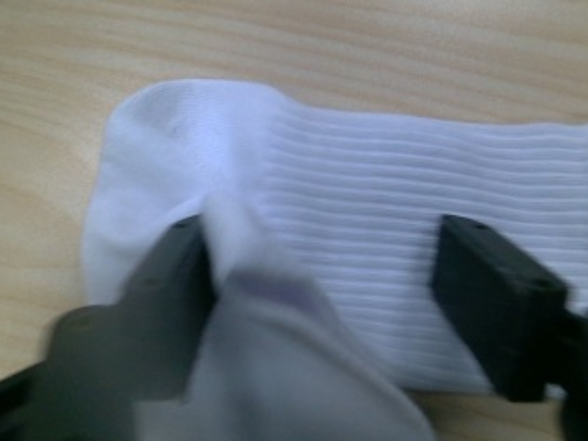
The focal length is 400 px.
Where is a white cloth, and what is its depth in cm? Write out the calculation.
Location: (348, 179)
Edge pixels: (374, 354), (397, 116)
Size in pixels = √((397 - 374)² + (354 - 116)²) = 239 px
True size ≈ 6.1 cm
Distance from the camera = focal length · true size / size in pixels = 400 · 6.1 / 239 = 10.2 cm
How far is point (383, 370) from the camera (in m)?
0.09
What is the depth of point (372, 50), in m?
0.12
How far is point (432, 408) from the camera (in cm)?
8.7
